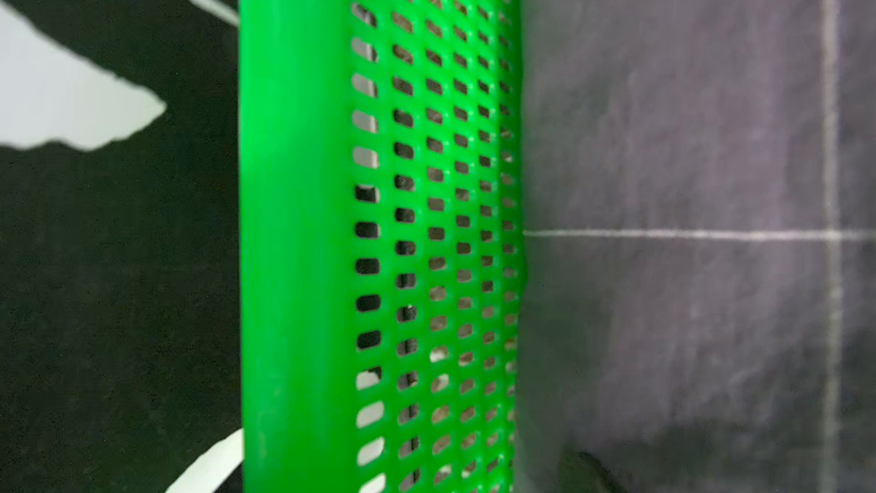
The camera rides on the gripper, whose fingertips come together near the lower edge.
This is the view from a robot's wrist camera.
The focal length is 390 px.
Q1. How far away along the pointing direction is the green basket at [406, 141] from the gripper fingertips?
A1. approx. 14 mm

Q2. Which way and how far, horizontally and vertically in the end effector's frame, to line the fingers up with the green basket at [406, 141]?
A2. left by 4 mm, up by 72 mm

